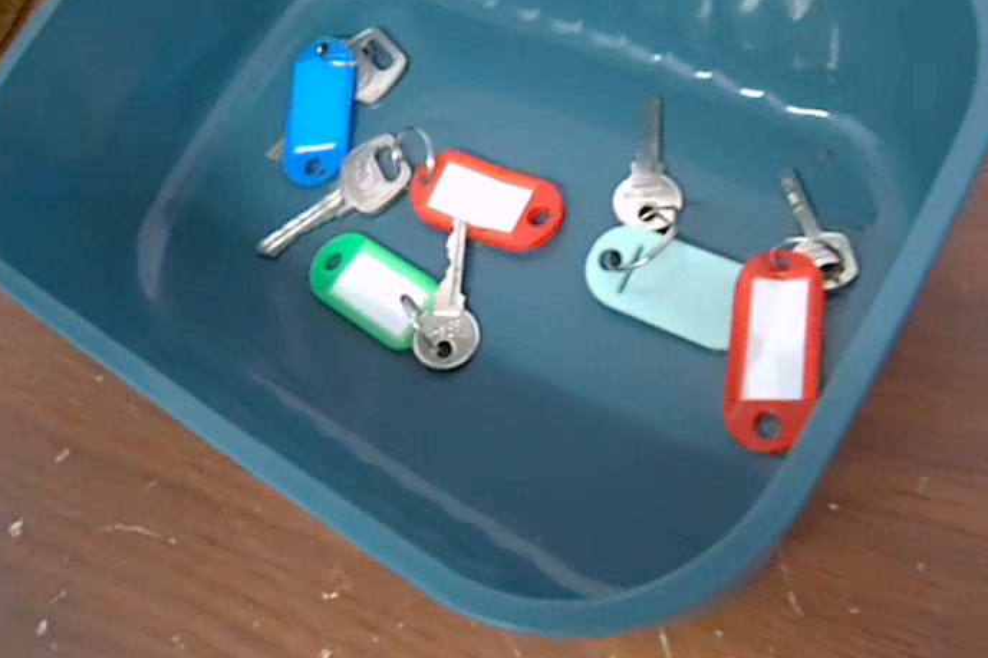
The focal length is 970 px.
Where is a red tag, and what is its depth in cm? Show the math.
Pixel: (779, 286)
Edges: (767, 454), (784, 251)
Apparent size = sqrt((784 - 767)**2 + (454 - 251)**2) = 204 px
Real size ~ 4.9 cm
Distance = focal length * real size / apparent size = 970 * 4.9 / 204 = 23.3 cm
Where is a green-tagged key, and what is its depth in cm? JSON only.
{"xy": [366, 280], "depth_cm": 28.8}
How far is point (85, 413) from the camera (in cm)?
31.6
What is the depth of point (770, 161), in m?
0.266
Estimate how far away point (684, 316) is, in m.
0.254
